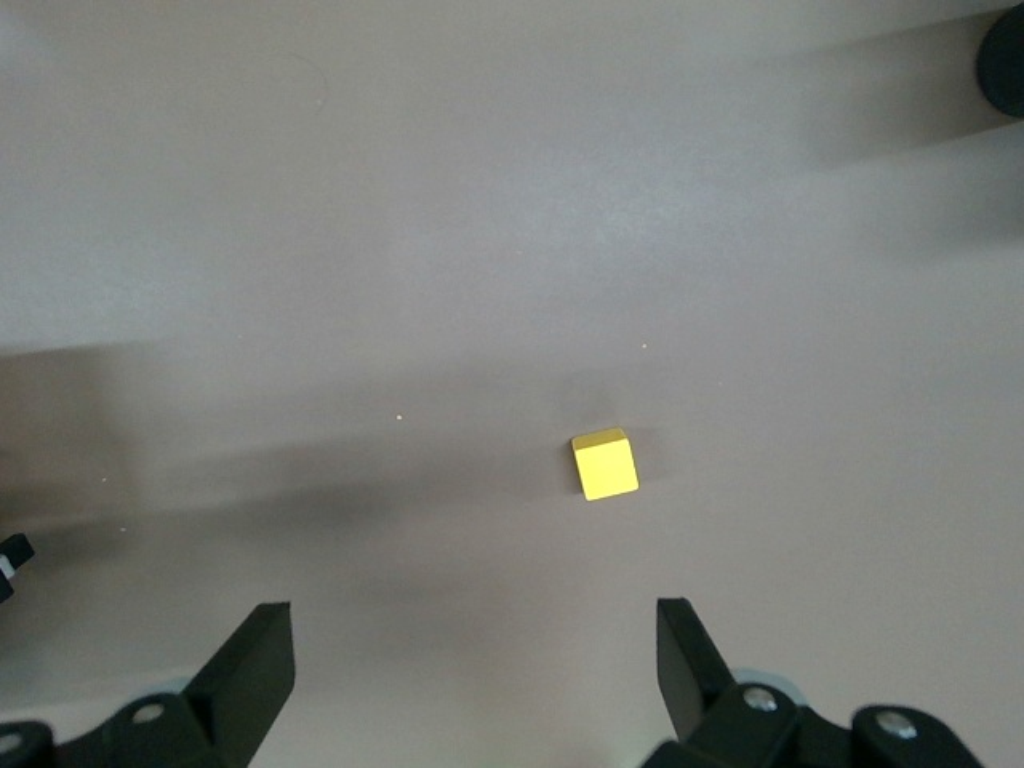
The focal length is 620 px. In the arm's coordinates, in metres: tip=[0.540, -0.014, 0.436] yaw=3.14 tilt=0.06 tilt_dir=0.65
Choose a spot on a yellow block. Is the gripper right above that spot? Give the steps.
Yellow block: pixel (602, 452)
Where the gripper would land: (522, 379)
Gap right in the picture ~ 0.072 m
Gap up in the picture ~ -0.061 m
Picture right, in the arm's axes = (cos(yaw), sin(yaw)) = (cos(3.14), sin(3.14)) = (-1.000, 0.002)
Picture up, in the arm's axes = (-sin(yaw), cos(yaw)) = (-0.002, -1.000)
Move = gap right * picture right + gap up * picture up = 0.072 * (-1.000, 0.002) + (-0.061) * (-0.002, -1.000) = (-0.072, 0.061) m
Target = tip + move = (0.540, -0.014) + (-0.072, 0.061) = (0.468, 0.047) m
Length of the move = sqrt((-0.072)**2 + 0.061**2) = 0.094 m
Lined up (within 0.02 m)? 0.094 >= 0.02, so no
